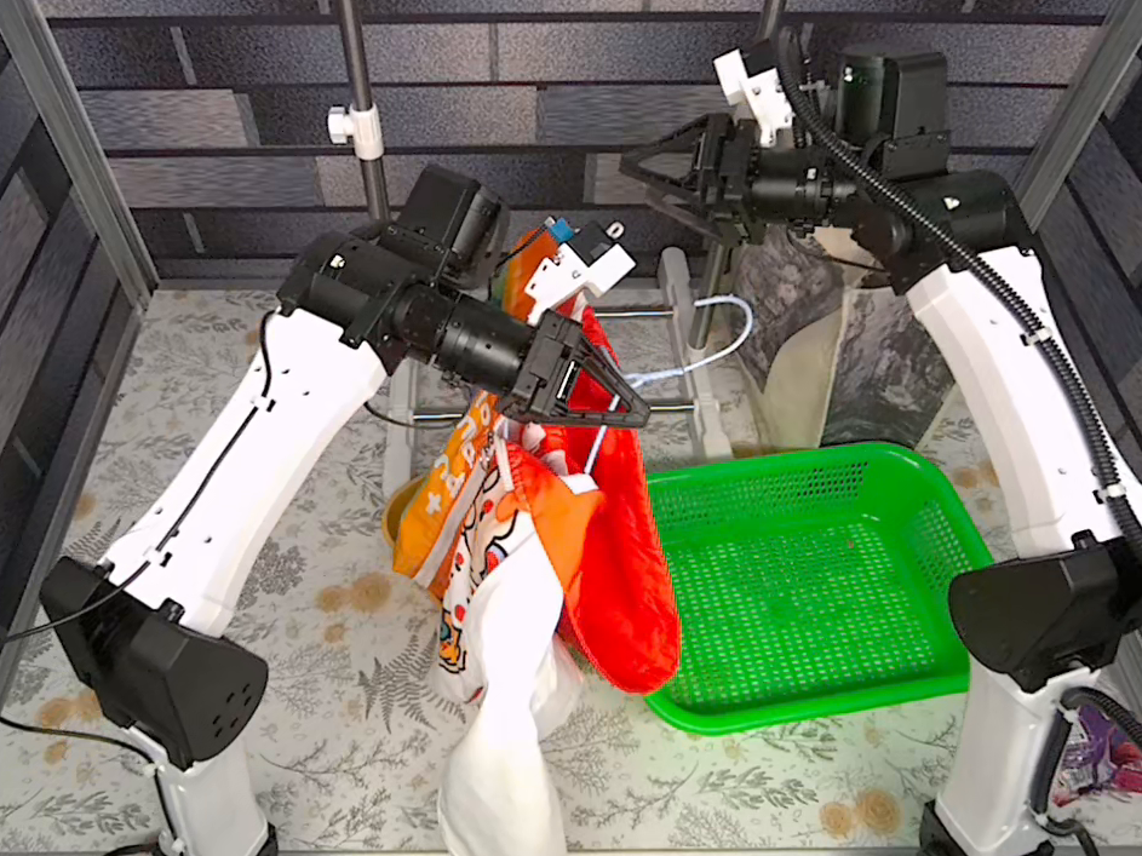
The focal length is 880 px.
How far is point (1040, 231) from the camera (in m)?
1.157
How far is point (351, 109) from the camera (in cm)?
80.7
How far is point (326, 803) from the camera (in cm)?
81.4
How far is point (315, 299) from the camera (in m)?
0.515
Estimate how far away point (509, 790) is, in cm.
59.7
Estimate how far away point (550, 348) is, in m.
0.572
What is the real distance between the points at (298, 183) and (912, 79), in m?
0.804
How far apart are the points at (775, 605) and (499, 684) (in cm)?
46.1
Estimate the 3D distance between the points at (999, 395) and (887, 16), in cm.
62.8
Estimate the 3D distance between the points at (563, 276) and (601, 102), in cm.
49.6
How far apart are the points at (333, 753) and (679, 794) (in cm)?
33.0
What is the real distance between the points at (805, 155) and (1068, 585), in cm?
32.9
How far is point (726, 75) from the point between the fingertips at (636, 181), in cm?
10.5
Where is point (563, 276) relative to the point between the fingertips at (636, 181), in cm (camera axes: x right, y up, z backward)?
-6.3, -8.6, 8.3
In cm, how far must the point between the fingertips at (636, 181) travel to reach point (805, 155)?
13.6
